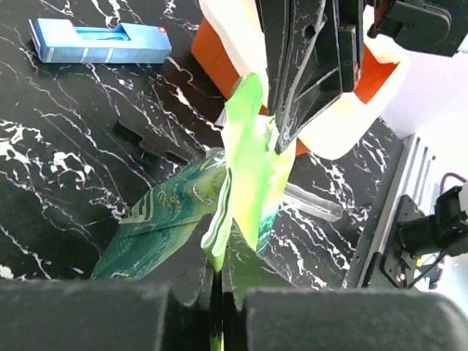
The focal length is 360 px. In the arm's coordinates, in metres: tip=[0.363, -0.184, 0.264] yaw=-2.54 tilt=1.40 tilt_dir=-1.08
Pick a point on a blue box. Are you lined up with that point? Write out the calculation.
Blue box: at (60, 42)
Spot straight below the gripper: (80, 306)
Gap right in the picture ~ -0.081 m
Gap up in the picture ~ 0.264 m
Picture right, in the arm's axes = (cos(yaw), sin(yaw)) = (cos(-2.54), sin(-2.54)) = (-0.824, -0.566)
Picture up, in the arm's axes = (-sin(yaw), cos(yaw)) = (0.566, -0.824)
Move = gap right * picture right + gap up * picture up = -0.081 * (-0.824, -0.566) + 0.264 * (0.566, -0.824) = (0.216, -0.172) m
Target = tip + move = (0.363, -0.184) + (0.216, -0.172) = (0.579, -0.356) m
Distance to move = sqrt(0.216**2 + (-0.172)**2) = 0.276 m
Lined up (within 0.02 m)? 0.276 >= 0.02, so no
